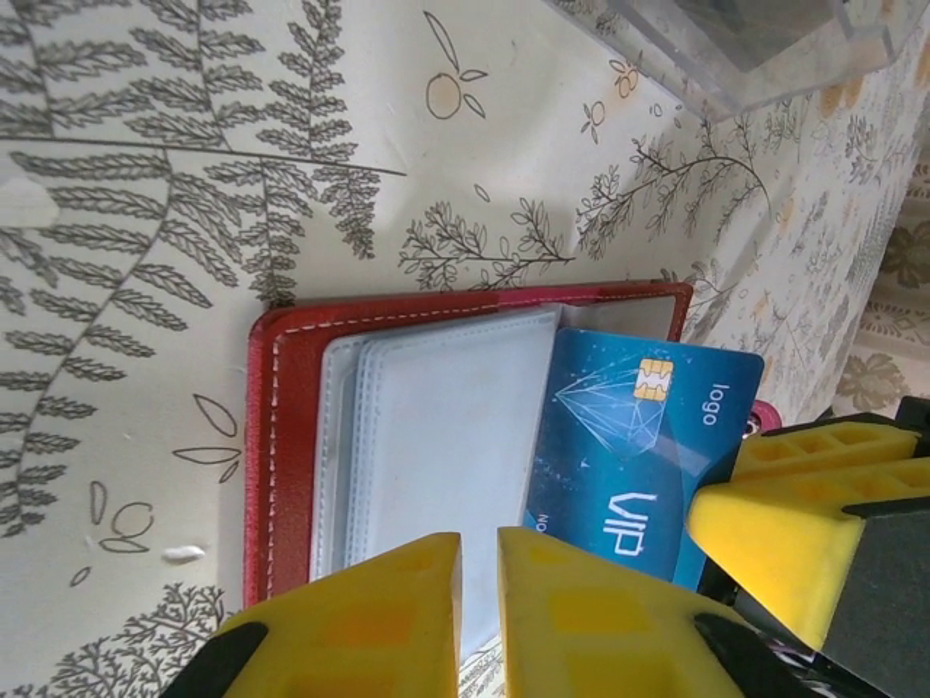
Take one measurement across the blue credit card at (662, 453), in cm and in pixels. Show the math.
Physical size: about 5.3 cm
Edges: (542, 417), (729, 474)
Apparent size = sqrt((729 - 542)^2 + (474 - 417)^2) = 195 px
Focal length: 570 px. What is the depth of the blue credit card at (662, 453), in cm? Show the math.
Distance = focal length * physical size / apparent size = 570 * 5.3 / 195 = 15.5 cm
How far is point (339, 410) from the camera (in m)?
0.098
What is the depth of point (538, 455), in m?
0.153
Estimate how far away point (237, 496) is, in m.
0.097
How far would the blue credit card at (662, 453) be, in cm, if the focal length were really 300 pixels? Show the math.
Distance = focal length * physical size / apparent size = 300 * 5.3 / 195 = 8.2 cm
